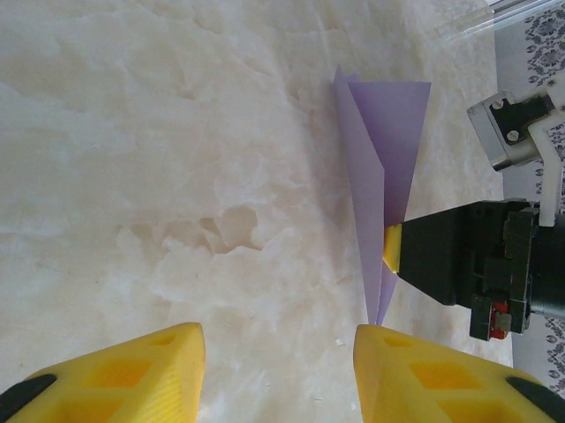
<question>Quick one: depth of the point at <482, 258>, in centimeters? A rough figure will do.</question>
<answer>19 centimeters</answer>
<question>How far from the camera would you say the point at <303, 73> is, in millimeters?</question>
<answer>251 millimeters</answer>
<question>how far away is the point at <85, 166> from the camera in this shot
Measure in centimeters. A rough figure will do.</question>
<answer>15 centimeters</answer>
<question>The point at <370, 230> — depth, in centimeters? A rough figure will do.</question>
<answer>26 centimeters</answer>
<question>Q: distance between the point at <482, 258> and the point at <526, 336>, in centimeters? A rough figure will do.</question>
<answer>59 centimeters</answer>
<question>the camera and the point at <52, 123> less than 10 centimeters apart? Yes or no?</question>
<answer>no</answer>
